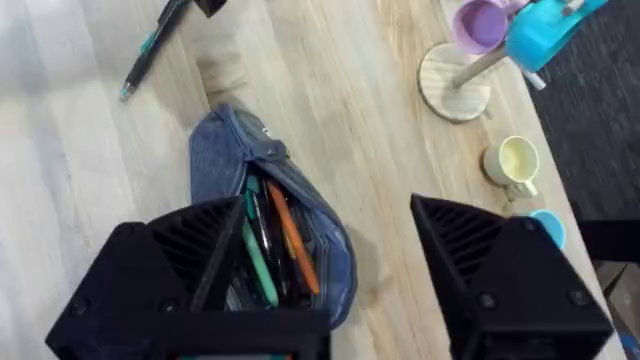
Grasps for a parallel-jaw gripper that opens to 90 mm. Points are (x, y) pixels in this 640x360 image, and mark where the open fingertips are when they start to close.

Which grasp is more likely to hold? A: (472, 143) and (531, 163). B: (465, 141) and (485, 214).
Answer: A

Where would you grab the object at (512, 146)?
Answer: [[491, 136], [511, 207]]

